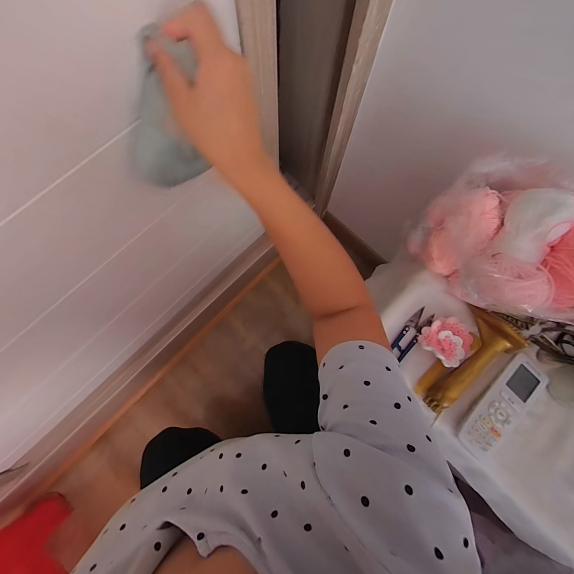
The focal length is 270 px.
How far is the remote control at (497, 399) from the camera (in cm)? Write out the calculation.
Edges: (534, 365), (468, 450)
Actual size across the line of sight ≈ 14.5 cm
Apparent size = √((534 - 468)² + (450 - 365)²) = 108 px
Depth = focal length × actual size / apparent size = 270 × 14.5 / 108 = 36.2 cm
